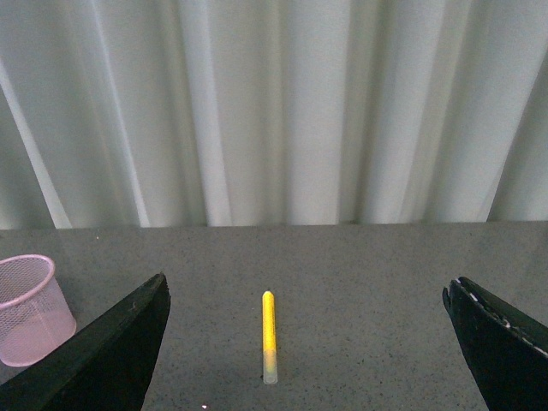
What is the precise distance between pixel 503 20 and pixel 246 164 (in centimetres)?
45.0

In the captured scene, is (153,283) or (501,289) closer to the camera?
(153,283)

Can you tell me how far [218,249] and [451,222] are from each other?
0.460m

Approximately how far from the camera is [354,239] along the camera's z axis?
0.606 m

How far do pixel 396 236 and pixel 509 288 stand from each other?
0.185m

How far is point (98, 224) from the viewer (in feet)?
2.222

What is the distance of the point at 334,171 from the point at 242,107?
19.3cm

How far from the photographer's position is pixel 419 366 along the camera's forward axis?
1.254 ft

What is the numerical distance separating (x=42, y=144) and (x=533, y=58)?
30.34 inches

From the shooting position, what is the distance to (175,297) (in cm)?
48.3

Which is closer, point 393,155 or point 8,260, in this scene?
point 8,260

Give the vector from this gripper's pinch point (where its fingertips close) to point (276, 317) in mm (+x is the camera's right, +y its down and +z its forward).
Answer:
(-4, 119, 347)

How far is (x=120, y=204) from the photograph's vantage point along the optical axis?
2.211 ft

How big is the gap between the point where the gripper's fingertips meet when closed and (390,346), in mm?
362

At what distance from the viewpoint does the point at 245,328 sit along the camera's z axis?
1.420ft

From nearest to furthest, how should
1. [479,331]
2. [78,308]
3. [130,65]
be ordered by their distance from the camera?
[479,331]
[78,308]
[130,65]

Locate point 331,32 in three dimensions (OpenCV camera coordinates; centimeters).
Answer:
(8.2, -25.4, 48.5)

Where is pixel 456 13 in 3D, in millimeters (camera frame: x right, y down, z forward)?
(268, -288, 495)

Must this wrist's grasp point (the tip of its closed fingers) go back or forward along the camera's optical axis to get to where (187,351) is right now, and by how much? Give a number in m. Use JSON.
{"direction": "forward", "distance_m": 0.303}

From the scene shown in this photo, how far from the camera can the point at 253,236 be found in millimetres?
615

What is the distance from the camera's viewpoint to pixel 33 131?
0.534 m

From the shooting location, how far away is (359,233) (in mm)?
625

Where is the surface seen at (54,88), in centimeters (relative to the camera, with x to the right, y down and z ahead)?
(-34.6, -19.0, 53.0)

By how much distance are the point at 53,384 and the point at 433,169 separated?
2.277 ft

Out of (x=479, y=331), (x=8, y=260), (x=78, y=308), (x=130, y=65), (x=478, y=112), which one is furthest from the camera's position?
(x=478, y=112)

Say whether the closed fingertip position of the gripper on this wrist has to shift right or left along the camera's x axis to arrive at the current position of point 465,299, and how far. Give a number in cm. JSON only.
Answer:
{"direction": "right", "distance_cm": 4.3}

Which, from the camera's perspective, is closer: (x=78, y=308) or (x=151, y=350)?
(x=151, y=350)
